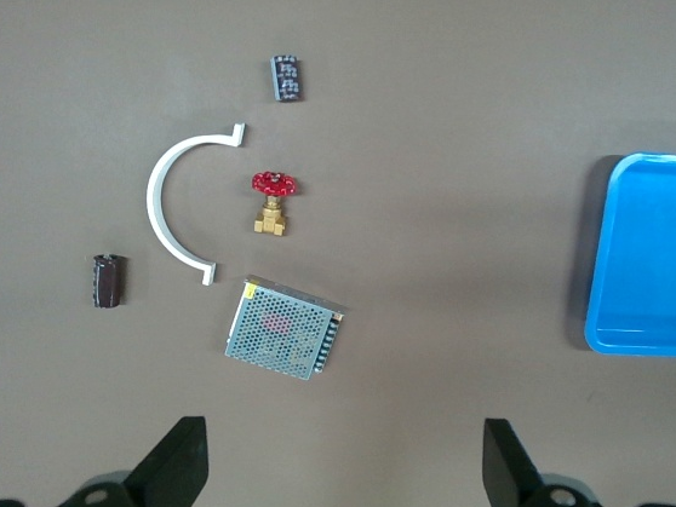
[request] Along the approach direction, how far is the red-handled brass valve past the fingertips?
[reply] 385mm
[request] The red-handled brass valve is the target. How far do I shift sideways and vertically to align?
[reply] left 104mm, up 121mm
